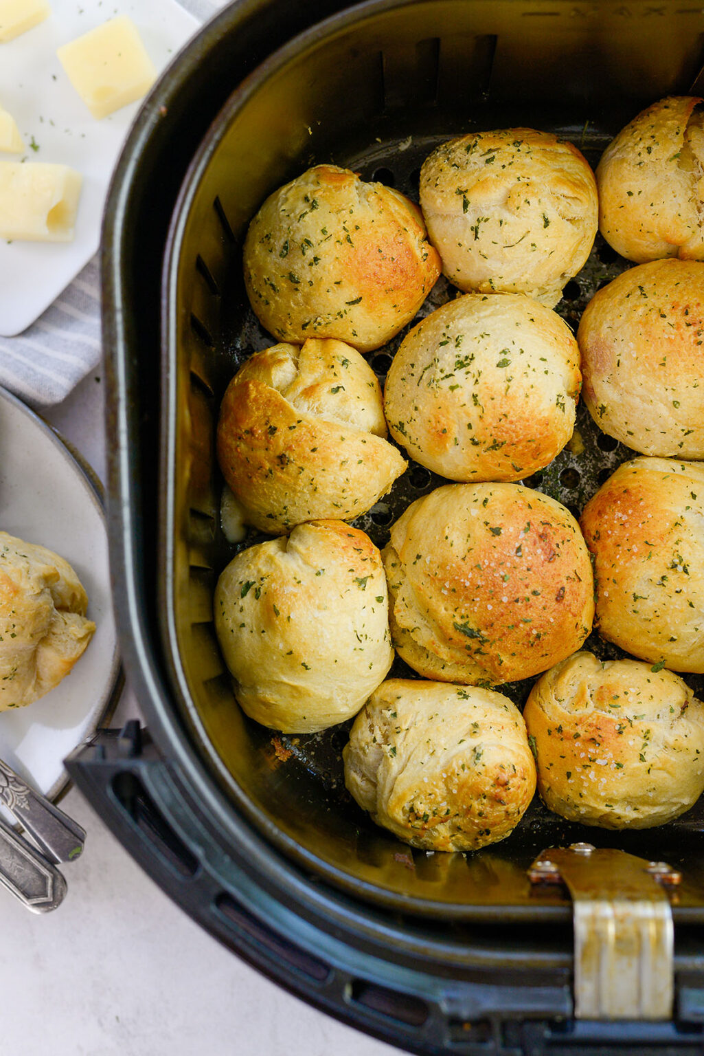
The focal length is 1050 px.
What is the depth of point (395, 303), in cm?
32.1
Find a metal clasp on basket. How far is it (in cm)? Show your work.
Location: (617, 930)
Edge pixels: (589, 844), (642, 1017)
Size in pixels = √((642 - 589)² + (1017 - 844)²) = 181 px
Real size ≈ 4.4 cm
Depth = focal length · real size / size in pixels = 1050 · 4.4 / 181 = 25.5 cm
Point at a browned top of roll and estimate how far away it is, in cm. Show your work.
Location: (487, 583)
Edge pixels: (389, 583), (592, 585)
Size in pixels = √((592 - 389)² + (585 - 583)²) = 203 px
Real size ≈ 6.0 cm
Depth = focal length · real size / size in pixels = 1050 · 6.0 / 203 = 31.0 cm
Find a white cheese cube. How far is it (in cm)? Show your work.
Location: (109, 66)
Edge pixels: (102, 116), (114, 18)
Size in pixels = √((114 - 102)² + (116 - 18)²) = 99 px
Real size ≈ 3.3 cm
Depth = focal length · real size / size in pixels = 1050 · 3.3 / 99 = 35.0 cm
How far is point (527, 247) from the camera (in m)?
0.317
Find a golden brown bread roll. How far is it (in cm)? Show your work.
Location: (305, 626)
Edge pixels: (290, 732), (320, 521)
Size in pixels = √((320 - 290)² + (732 - 521)²) = 213 px
Real size ≈ 6.2 cm
Depth = focal length · real size / size in pixels = 1050 · 6.2 / 213 = 30.6 cm
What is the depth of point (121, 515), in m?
0.248
